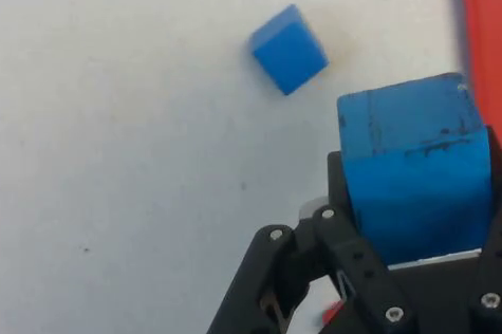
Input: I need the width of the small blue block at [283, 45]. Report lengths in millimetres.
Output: 30 millimetres, roughly.
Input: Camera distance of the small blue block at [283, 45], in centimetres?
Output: Around 33.0 centimetres.
